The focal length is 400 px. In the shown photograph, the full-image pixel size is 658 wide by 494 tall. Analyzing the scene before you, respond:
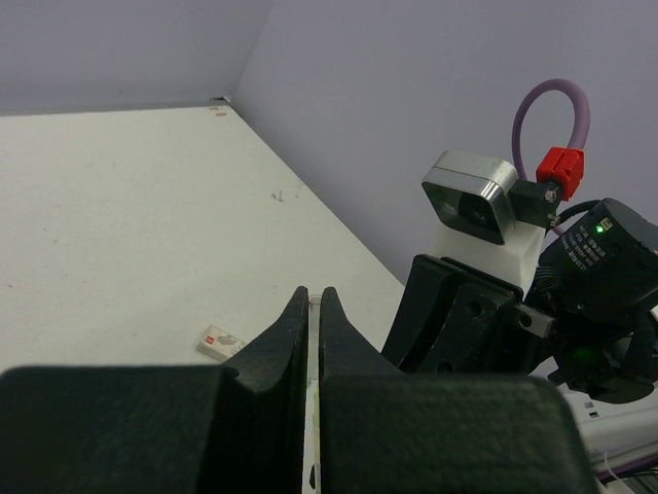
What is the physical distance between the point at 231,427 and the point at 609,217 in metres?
0.248

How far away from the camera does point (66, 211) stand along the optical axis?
49.0 cm

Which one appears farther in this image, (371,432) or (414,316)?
(414,316)

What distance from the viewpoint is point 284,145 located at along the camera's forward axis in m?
0.878

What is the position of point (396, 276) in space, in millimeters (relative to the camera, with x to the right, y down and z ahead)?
(125, 54, 828)

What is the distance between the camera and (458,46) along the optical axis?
641 mm

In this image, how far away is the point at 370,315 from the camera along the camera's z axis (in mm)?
666

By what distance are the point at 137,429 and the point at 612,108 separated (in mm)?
701

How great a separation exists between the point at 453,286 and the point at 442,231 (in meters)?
0.034

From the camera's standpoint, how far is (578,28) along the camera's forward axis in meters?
0.554

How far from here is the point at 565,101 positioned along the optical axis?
587mm

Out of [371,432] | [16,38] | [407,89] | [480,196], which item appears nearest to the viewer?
[371,432]

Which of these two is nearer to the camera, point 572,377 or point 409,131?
point 572,377

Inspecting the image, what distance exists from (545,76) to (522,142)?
0.321 feet

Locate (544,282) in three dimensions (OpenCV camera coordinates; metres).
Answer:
(0.130, 0.020, 0.247)

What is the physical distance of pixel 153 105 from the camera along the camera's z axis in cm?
75.2

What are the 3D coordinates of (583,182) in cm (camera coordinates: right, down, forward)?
(38.0, -10.3, 60.8)

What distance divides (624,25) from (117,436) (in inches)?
28.01

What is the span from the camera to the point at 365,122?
76.5 centimetres

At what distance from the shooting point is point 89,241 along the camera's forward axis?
1.580ft

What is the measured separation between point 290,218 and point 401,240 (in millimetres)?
229

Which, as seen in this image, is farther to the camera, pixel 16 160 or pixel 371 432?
pixel 16 160

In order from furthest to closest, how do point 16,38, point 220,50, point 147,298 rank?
point 220,50 > point 16,38 > point 147,298
